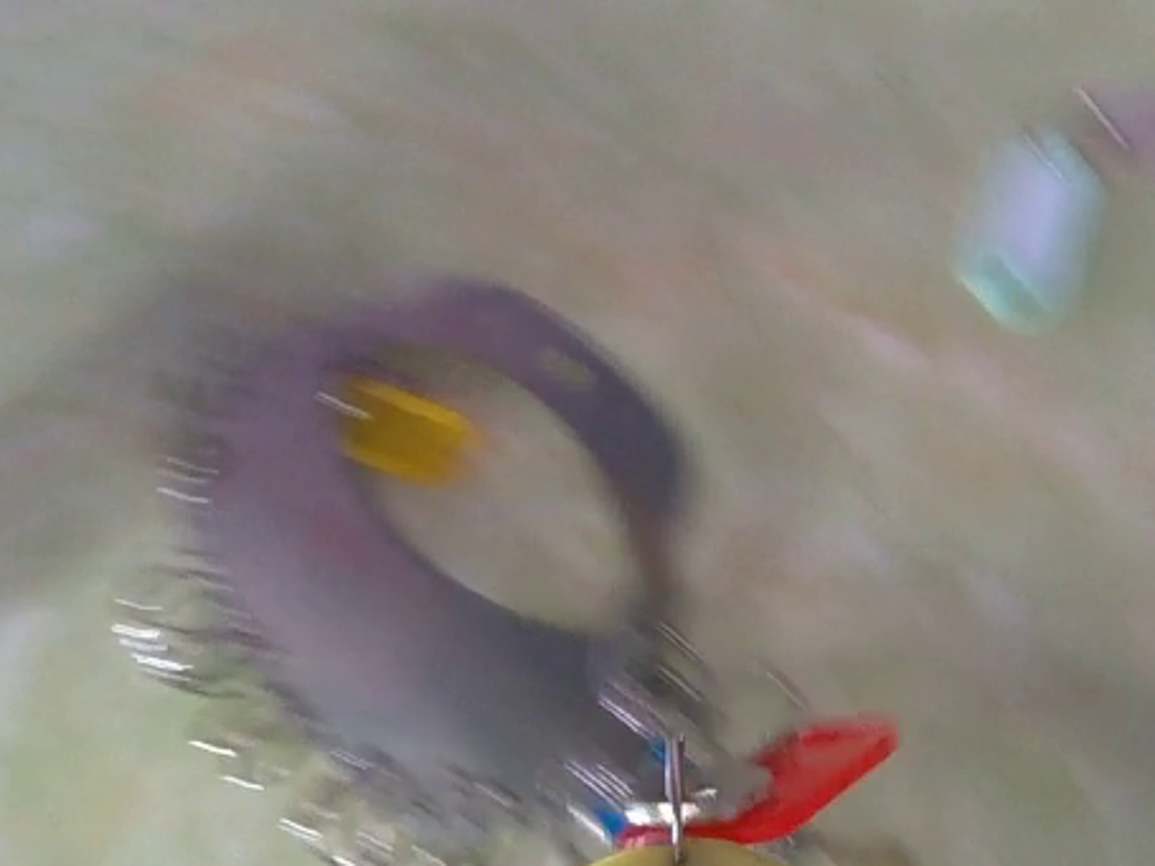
### If this photo were flipped left-to-right, on which side would the red key at (808, 770) appear, right or left?
[a] left
[b] right
a

### To tow the red key at (808, 770) toward the nearer side edge of the picture, do you pull it right?
[a] no
[b] yes
b

